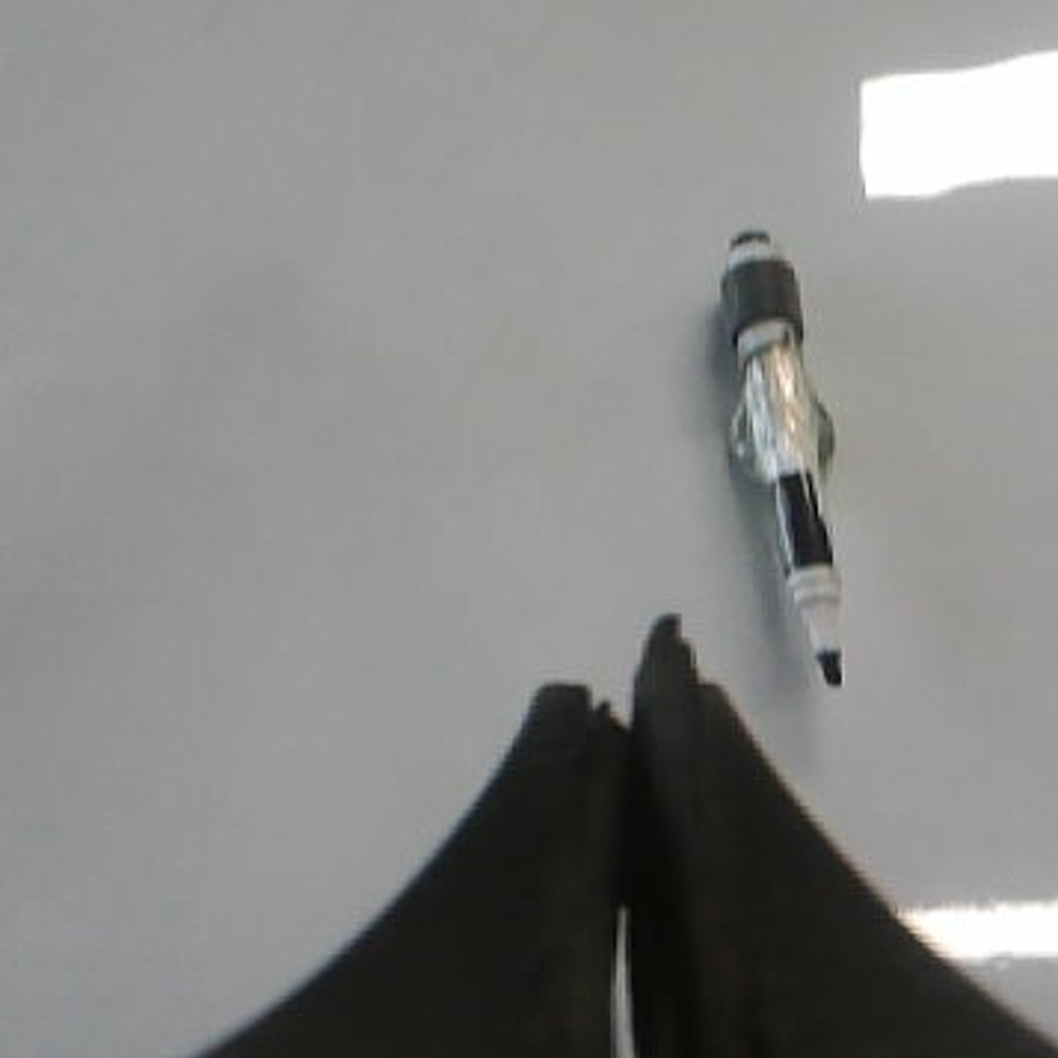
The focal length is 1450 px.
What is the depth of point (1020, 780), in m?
0.391
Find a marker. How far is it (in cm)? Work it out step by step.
Pixel: (783, 425)
Edge pixels: (743, 462), (829, 457)
Size in pixels = sqrt((829 - 743)^2 + (462 - 457)^2) = 86 px
True size ≈ 2.5 cm
Depth = focal length * true size / size in pixels = 1450 * 2.5 / 86 = 42.2 cm
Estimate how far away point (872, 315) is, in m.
0.448
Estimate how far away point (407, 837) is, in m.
0.399
